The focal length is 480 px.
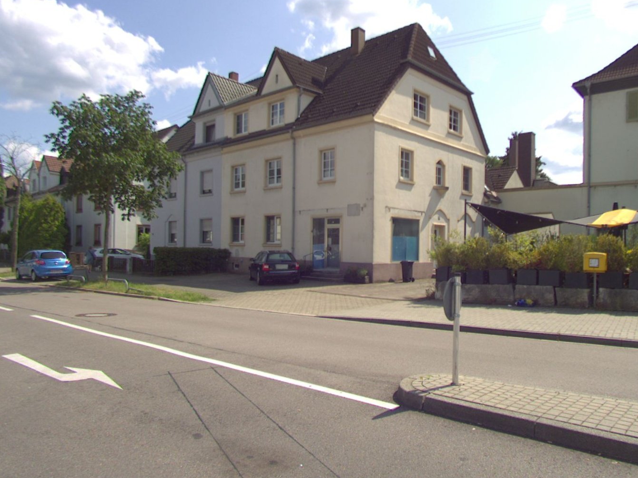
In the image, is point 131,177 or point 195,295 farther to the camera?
point 131,177

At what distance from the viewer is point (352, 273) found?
68.2ft

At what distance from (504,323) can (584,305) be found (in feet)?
11.0

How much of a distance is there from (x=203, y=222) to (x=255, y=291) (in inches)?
535

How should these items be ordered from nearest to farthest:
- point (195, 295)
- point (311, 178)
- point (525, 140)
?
point (195, 295)
point (311, 178)
point (525, 140)

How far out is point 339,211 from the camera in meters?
22.0

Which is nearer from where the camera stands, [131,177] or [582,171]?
[131,177]

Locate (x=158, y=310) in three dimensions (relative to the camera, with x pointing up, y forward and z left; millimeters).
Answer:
(-1866, 13133, 4266)

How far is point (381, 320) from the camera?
10529 millimetres

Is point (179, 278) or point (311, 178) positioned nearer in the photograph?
point (311, 178)

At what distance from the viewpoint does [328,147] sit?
74.3ft

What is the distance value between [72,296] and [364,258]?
11265mm

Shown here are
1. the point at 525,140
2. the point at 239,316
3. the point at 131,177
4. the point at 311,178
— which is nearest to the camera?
the point at 239,316

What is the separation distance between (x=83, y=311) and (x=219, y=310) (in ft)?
10.9

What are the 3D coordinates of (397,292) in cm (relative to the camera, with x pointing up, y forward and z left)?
(-196, 1773, -298)

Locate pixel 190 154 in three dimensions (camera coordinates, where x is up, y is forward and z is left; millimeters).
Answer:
(5180, 31034, 8096)

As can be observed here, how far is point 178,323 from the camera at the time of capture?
33.7 feet

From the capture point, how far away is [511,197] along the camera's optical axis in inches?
1111

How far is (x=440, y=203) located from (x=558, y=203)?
771cm

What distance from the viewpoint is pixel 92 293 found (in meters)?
18.6

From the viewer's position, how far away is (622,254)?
11322 millimetres

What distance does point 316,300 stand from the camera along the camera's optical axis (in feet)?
51.2

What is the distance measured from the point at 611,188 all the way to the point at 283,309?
20.5 m
